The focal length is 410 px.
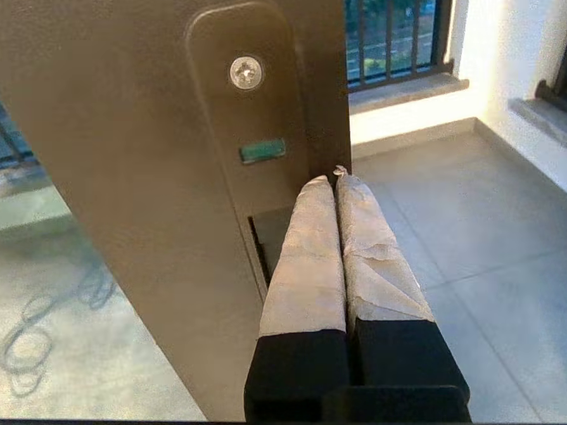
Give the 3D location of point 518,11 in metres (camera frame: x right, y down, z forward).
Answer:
(0.938, -0.805, 1.605)

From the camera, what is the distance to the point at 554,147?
63.04 inches

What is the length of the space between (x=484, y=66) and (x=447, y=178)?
571 millimetres

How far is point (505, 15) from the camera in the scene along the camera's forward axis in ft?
5.51

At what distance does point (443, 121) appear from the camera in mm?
2028

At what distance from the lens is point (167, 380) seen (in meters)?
1.28

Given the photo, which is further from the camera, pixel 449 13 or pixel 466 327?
pixel 449 13

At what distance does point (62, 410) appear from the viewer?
4.056 ft

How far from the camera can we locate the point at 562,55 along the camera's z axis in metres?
1.58

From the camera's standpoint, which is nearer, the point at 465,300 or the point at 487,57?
the point at 465,300

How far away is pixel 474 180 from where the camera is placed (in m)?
1.79

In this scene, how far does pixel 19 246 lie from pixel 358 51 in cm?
171.8

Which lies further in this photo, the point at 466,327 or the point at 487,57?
the point at 487,57

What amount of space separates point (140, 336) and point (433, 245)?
1105mm

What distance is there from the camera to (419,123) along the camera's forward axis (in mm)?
2005

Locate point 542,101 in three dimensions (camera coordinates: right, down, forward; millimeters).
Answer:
(1078, -461, 1671)

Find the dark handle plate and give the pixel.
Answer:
(244,106)

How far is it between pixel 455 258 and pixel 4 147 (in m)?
1.84
